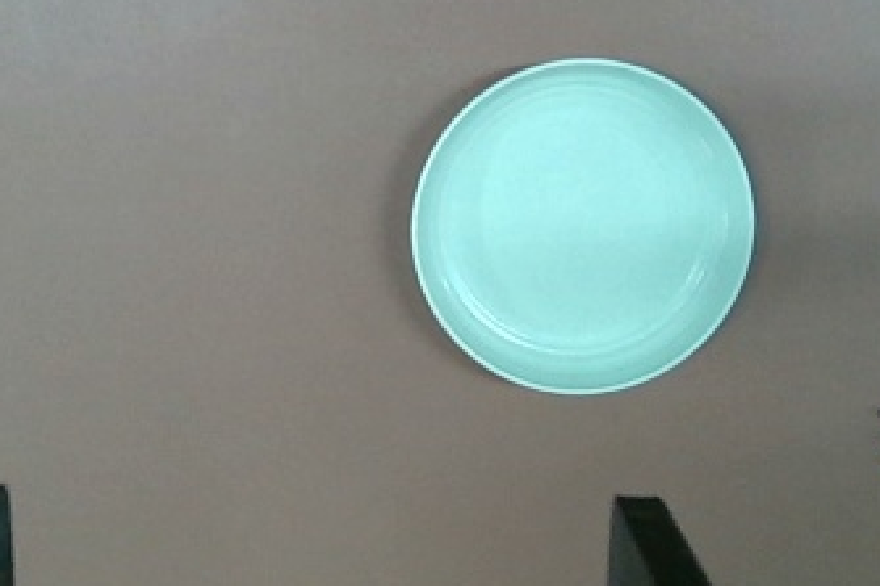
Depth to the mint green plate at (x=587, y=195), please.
~61.3cm.
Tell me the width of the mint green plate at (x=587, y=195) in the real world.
~19.7cm.
